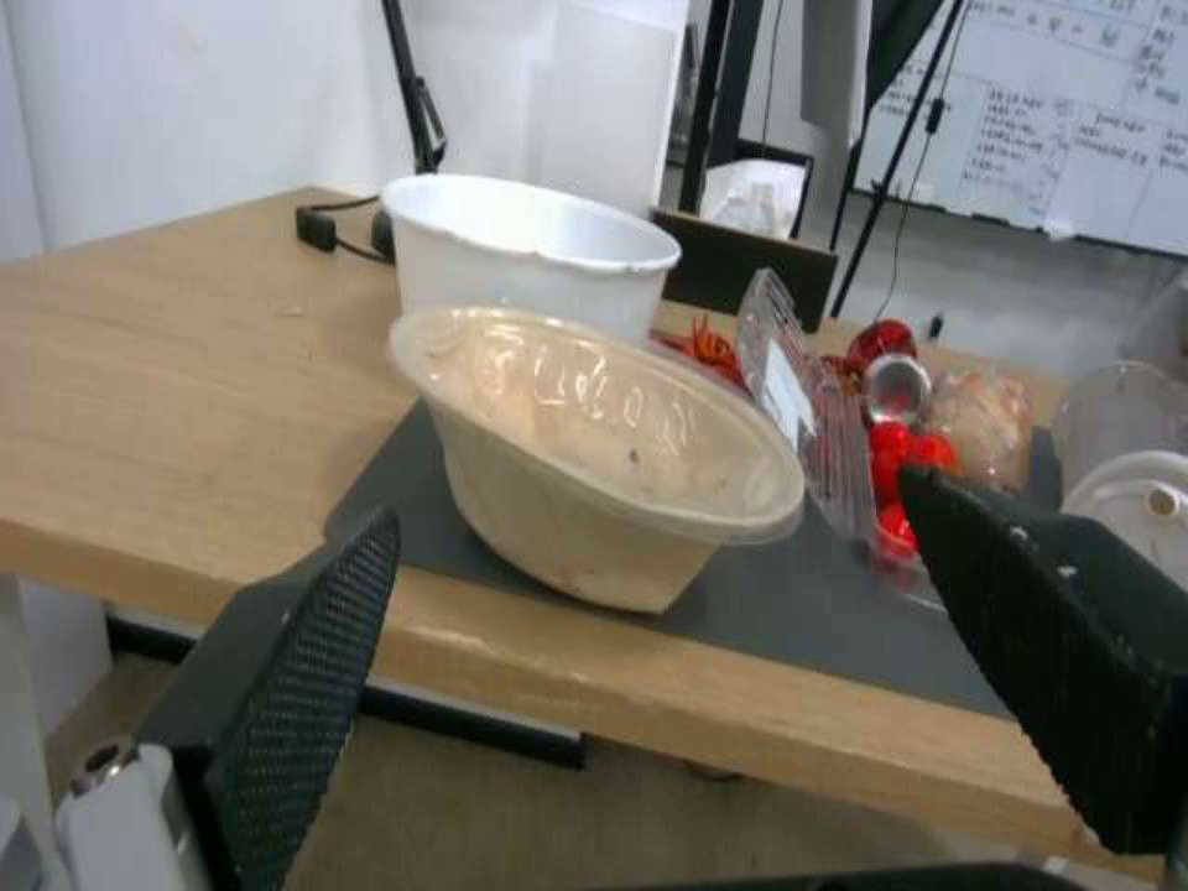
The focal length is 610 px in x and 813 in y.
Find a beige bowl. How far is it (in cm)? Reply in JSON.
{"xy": [558, 397], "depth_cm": 33.1}
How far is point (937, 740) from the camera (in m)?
0.244
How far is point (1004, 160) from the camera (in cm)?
227.6
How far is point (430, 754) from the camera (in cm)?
106.4
